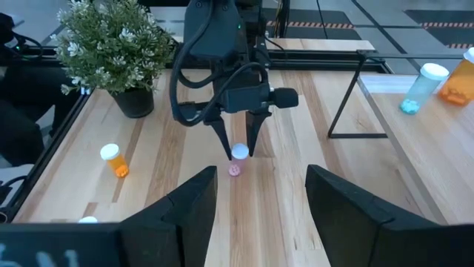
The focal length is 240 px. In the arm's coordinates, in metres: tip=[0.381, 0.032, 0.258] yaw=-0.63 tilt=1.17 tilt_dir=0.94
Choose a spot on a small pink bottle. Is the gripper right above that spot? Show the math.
Small pink bottle: pixel (236, 165)
Spot straight below the gripper: below the image
Error right in the image ≈ -0.014 m
Error up in the image ≈ 0.188 m
Image right, in the arm's axes = (cos(yaw), sin(yaw)) = (cos(-0.63), sin(-0.63)) = (0.808, -0.589)
Image up, in the arm's axes = (-sin(yaw), cos(yaw)) = (0.589, 0.808)
Move = error right · image right + error up · image up = -0.014 · (0.808, -0.589) + 0.188 · (0.589, 0.808) = (0.099, 0.160) m
New position = tip + move = (0.381, 0.032) + (0.099, 0.160) = (0.480, 0.192) m
Length of the move = √(0.099² + 0.160²) = 0.188 m
Lined up (within 0.02 m)? 0.188 ≥ 0.02, so no
